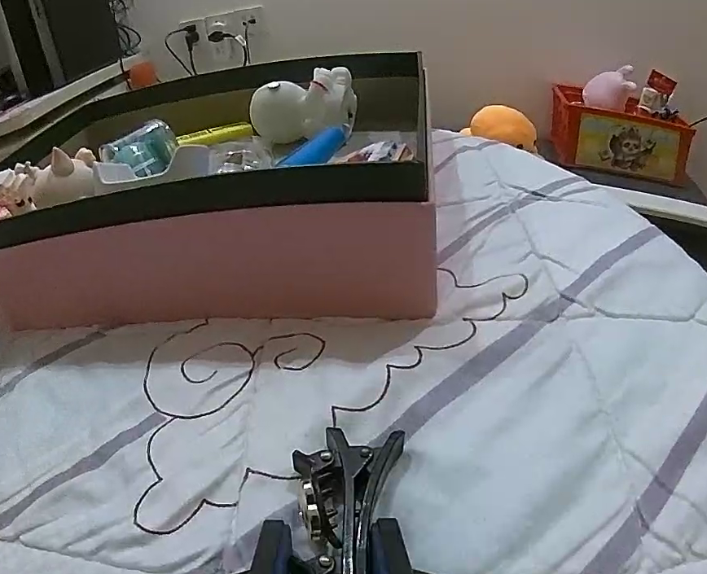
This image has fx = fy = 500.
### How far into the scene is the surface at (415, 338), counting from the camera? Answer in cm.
It's roughly 16.6 cm from the lens.

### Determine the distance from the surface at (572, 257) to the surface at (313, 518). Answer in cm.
The distance is about 15.4 cm.

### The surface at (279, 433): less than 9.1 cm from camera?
Nope.

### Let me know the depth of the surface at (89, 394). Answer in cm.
I'd estimate 16.1 cm.

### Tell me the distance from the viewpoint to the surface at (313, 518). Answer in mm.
The depth is 107 mm.

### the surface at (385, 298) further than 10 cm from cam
Yep.

